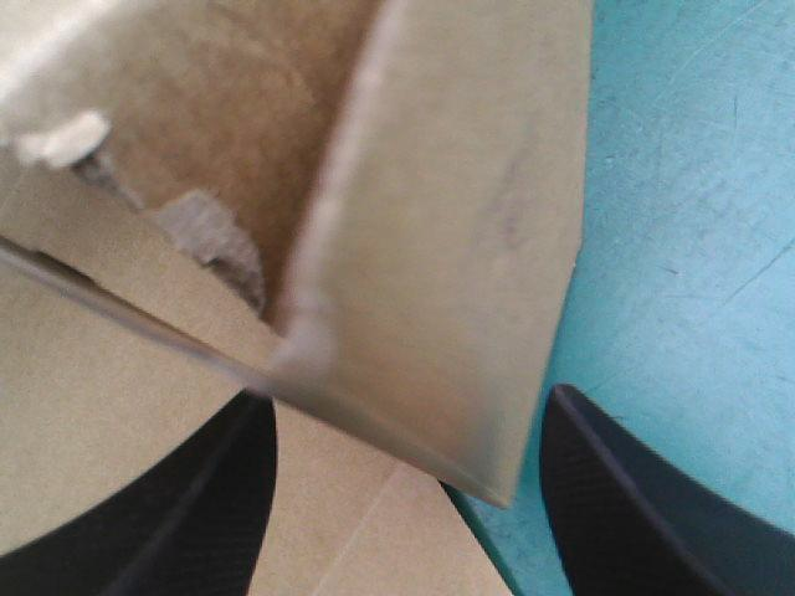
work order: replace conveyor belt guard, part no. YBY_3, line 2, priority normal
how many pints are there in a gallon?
there are 8 pints in a gallon.
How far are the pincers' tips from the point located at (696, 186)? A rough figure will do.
17 cm
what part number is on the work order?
the part number is YBY_3.
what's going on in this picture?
it's a close-up of some folded brown cardboard with a torn edge, lying on a scuffed blue-green surface in front of a gripper's two dark fingers.
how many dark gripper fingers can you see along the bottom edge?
two fingers
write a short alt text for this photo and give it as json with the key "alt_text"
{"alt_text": "close-up of torn brown cardboard on a scratched teal surface, with two dark gripper fingers at the bottom"}
